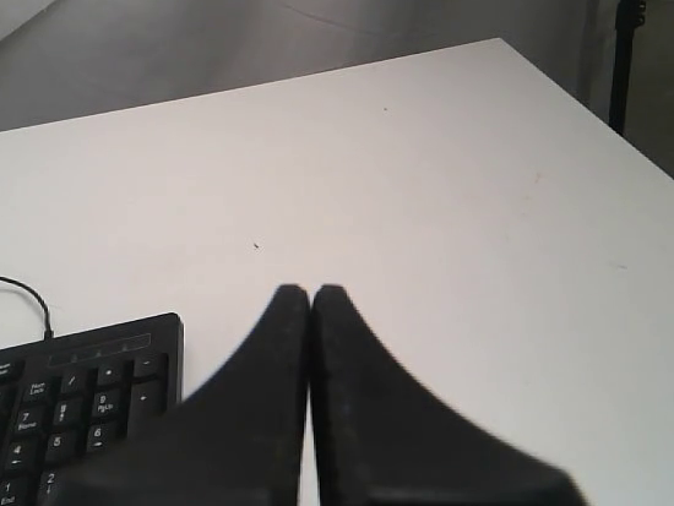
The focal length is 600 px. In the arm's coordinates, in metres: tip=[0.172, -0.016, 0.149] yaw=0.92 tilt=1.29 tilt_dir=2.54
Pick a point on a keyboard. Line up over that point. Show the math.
Keyboard: pixel (3, 418)
Spot straight below the gripper: below the picture
Offset right in the picture: about -0.182 m
Offset up in the picture: about 0.107 m
Picture right, in the arm's axes = (cos(yaw), sin(yaw)) = (cos(0.92), sin(0.92)) = (0.606, 0.796)
Picture up, in the arm's axes = (-sin(yaw), cos(yaw)) = (-0.796, 0.606)
Move = offset right * picture right + offset up * picture up = -0.182 * (0.606, 0.796) + 0.107 * (-0.796, 0.606) = (-0.195, -0.080) m
Target = tip + move = (0.172, -0.016) + (-0.195, -0.080) = (-0.023, -0.096) m
Length of the move = sqrt((-0.195)^2 + (-0.080)^2) = 0.211 m
Lined up to begin with (within 0.02 m)? 0.211 >= 0.02, so no
